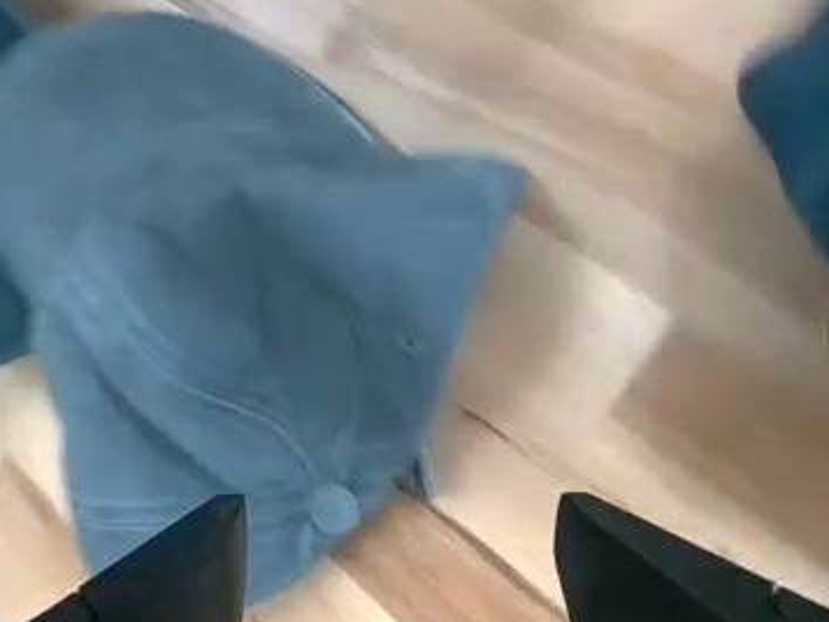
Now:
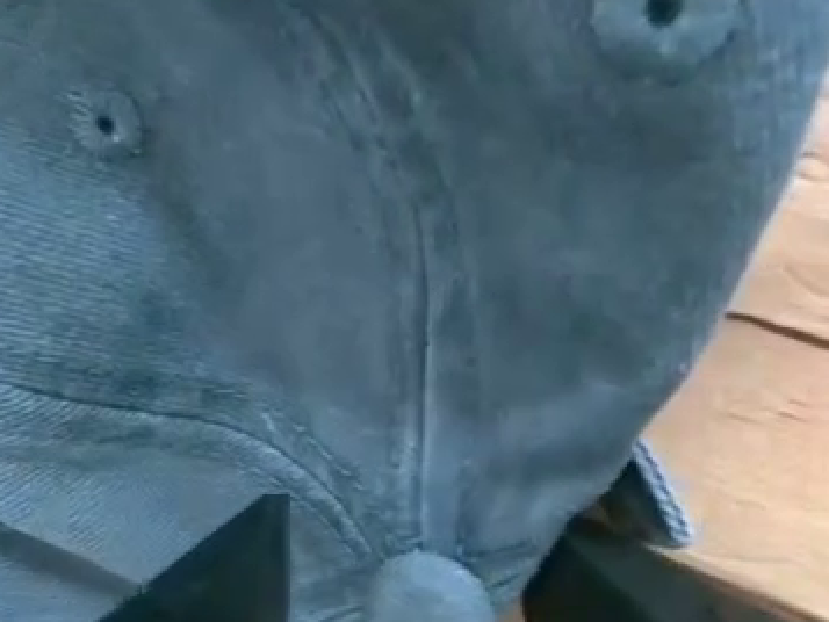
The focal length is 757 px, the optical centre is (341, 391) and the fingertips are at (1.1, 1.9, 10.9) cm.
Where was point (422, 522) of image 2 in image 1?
[339, 471]
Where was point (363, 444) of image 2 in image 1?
[320, 438]
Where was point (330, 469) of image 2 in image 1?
[304, 444]
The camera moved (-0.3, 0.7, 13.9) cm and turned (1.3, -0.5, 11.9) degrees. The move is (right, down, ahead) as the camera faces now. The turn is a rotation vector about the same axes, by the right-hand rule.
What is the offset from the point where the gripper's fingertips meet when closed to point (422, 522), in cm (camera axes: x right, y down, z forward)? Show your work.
Same point in image 1: (339, 471)
Lens distortion: small
With the camera's turn undone = (339, 471) rotated by (-1.3, 0.5, -11.9) degrees = (364, 486)
Shift in x = 364 - 422 = -58 px
Pixels from centre = 364 - 341 = 23 px
Depth = (focal length * move right - pixels from centre * move ahead) / shift = (757 * (-0.3) - 23 * 13.9) / (-58) = (-227.1 - 319.7) / (-58) = -546.8 / (-58) = 9.4 cm
Right of the camera = (x - centre x) * depth / focal length = (422 - 341) * 9.4 / 757 = 1.0 cm
Down from the camera = (y - centre y) * depth / focal length = (522 - 391) * 9.4 / 757 = 1.6 cm
From the fingertips = (right, down, depth) - fingertips = (1.0, 1.6, 9.4) - (1.1, 1.9, 10.9) = (-0.1, -0.3, -1.5) cm
Between the fingers? yes
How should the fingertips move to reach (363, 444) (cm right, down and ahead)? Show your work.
Same point in image 1: (320, 438)
Lens distortion: too large to triangulate
Depth by eye ~ 9.4 cm
Right of the camera = (x - centre x) * depth / focal length = (363 - 341) * 9.4 / 757 = 0.3 cm
Down from the camera = (y - centre y) * depth / focal length = (444 - 391) * 9.4 / 757 = 0.7 cm
From the fingertips = (right, down, depth) - fingertips = (0.3, 0.7, 9.4) - (1.1, 1.9, 10.9) = (-0.8, -1.2, -1.5) cm
Between the fingers? maybe
